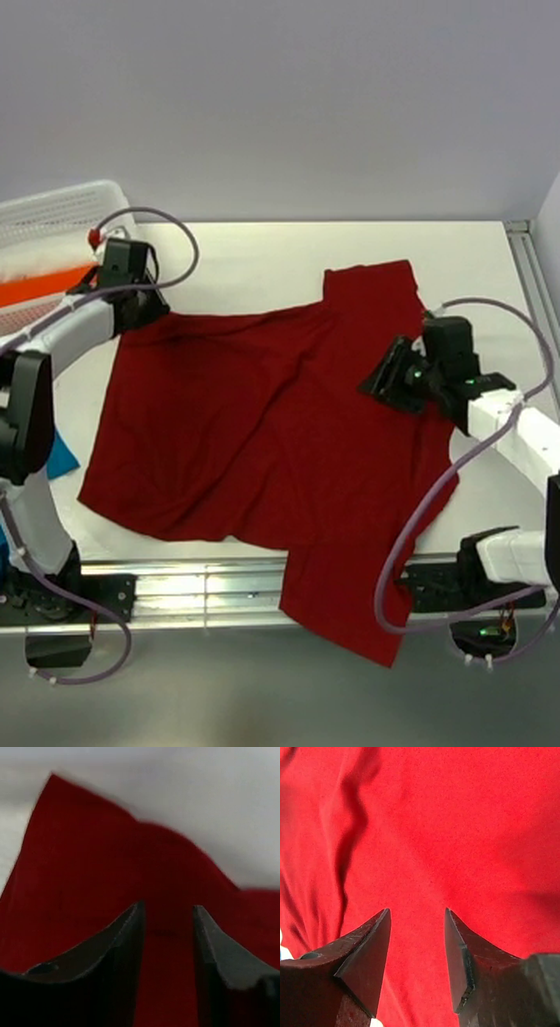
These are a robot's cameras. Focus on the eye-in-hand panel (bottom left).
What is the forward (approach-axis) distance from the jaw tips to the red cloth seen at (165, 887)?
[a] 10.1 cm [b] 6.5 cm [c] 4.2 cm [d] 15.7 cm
c
